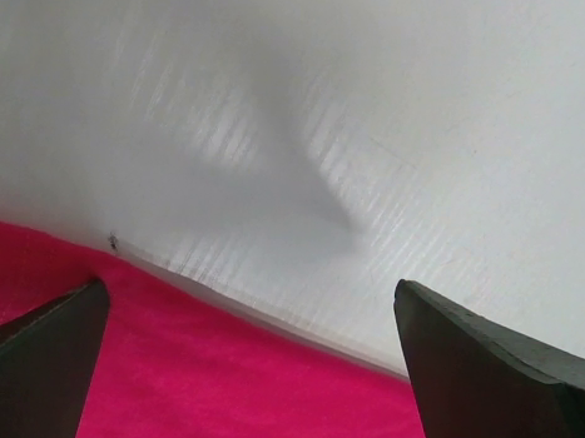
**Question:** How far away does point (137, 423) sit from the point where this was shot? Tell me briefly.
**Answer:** The camera is separated from point (137, 423) by 6.8 inches.

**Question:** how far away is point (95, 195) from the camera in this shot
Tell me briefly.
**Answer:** The depth at point (95, 195) is 5.4 inches.

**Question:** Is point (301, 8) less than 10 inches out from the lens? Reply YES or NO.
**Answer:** YES

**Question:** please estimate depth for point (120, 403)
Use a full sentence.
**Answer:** Relative to the camera, point (120, 403) sits at a depth of 6.6 inches.

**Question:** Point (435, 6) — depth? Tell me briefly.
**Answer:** The camera's distance to point (435, 6) comes out to 5.8 inches.

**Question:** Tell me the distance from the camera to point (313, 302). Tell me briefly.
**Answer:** Point (313, 302) lies at roughly 6.9 inches from the camera.

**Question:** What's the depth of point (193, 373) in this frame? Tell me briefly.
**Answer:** The depth of point (193, 373) is 6.8 inches.

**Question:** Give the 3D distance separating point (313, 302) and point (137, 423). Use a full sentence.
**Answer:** Taking depth into account, point (313, 302) and point (137, 423) are 3.1 inches apart.

